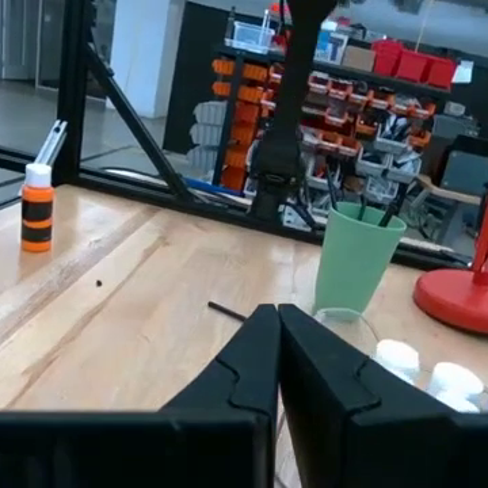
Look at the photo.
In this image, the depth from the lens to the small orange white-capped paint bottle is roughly 0.51m.
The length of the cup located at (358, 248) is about 0.12m.
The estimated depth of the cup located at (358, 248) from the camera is 0.47m.
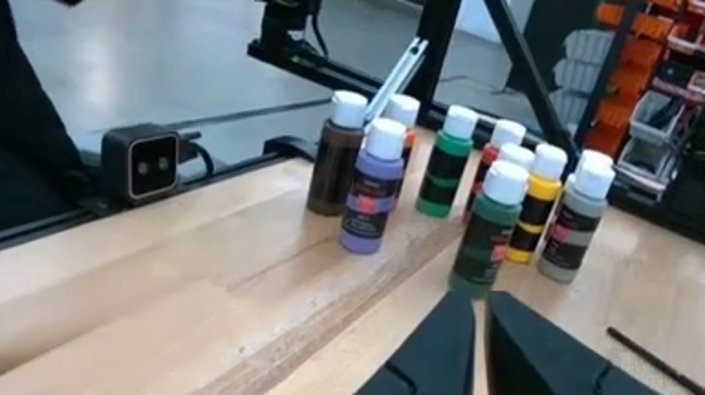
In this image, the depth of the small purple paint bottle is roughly 0.43m.
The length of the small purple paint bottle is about 0.10m.
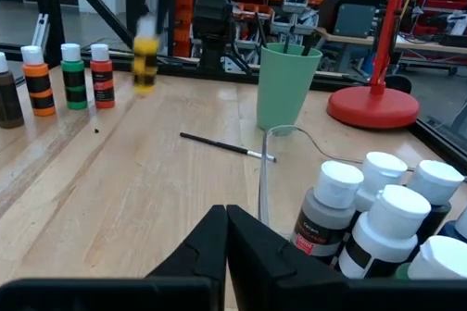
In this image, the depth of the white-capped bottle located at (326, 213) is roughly 0.20m.
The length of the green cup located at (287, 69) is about 0.12m.
